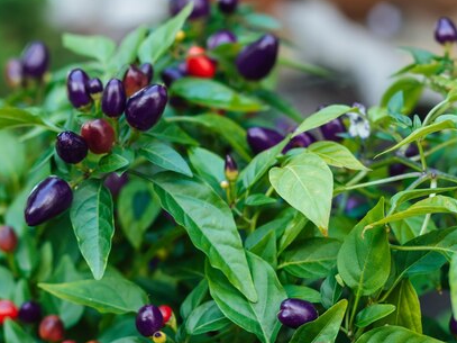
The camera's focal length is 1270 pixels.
Teleop here, how wide is the dark purple pepper at (47, 200) so I can set the jaws? Reply in plain English. Answer: Around 1.3 cm, I'd say.
Tell me how long the dark purple pepper at (47, 200) is, end to end. Reply in plain English. Answer: It comes to about 2.0 cm.
Work out how far the dark purple pepper at (47, 200) is from the camera's viewpoint. Reply in plain English. Answer: Its depth is about 45.5 cm.
